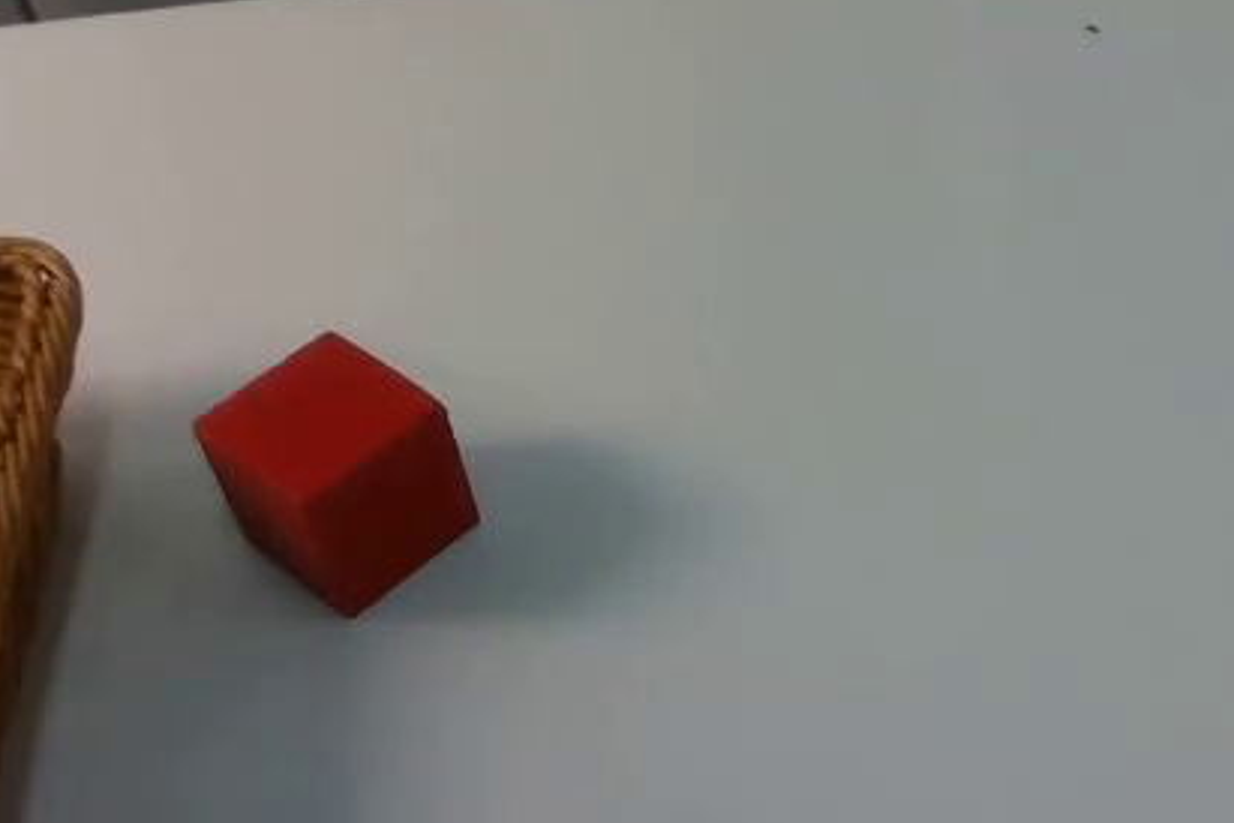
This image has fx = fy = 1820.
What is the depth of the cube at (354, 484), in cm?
50.4
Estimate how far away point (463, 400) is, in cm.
57.3
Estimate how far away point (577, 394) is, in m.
0.571
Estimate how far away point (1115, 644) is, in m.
0.491
